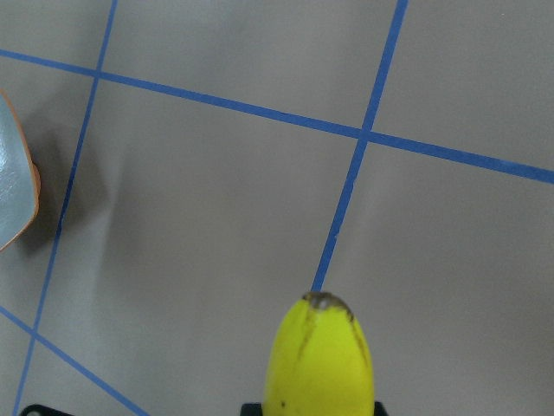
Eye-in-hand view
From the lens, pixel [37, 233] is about 615 mm away.
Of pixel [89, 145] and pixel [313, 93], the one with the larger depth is pixel [89, 145].
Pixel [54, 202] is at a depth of 599 mm.
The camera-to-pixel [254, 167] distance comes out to 448 mm.
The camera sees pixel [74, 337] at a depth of 570 mm.
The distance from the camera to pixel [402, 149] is 377 mm.
